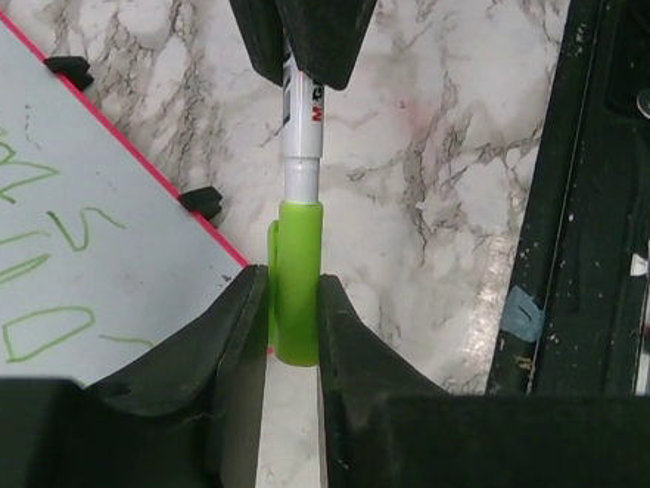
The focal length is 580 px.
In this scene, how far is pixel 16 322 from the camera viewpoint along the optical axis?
29.4cm

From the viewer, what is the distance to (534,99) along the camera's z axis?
44.6 cm

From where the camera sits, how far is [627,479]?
32mm

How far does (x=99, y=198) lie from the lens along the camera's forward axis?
1.181 feet

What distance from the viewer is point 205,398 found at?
0.072 m

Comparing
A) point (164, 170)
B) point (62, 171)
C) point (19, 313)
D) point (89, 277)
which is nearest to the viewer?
point (19, 313)

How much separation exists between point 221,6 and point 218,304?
16.31 inches

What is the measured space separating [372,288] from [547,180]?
157 millimetres

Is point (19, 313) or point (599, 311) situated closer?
point (19, 313)

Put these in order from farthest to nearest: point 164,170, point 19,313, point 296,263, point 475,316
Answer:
point 164,170 > point 475,316 > point 19,313 > point 296,263

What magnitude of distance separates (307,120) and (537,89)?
368 millimetres

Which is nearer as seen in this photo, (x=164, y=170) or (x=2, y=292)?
(x=2, y=292)

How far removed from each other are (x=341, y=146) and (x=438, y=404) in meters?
0.404

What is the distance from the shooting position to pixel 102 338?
0.307m

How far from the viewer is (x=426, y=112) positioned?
44.0 centimetres

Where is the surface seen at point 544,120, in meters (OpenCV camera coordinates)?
(0.168, -0.095, 0.441)

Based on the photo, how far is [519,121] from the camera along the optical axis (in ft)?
1.442

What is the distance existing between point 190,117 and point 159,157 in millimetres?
39

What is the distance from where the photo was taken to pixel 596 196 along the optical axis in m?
0.423

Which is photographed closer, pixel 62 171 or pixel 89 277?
pixel 89 277

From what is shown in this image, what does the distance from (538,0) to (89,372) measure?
1.447ft

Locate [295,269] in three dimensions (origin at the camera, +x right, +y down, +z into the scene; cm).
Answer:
(-0.7, 0.6, 14.0)

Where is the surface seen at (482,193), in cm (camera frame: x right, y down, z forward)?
(11.4, -3.7, 42.1)
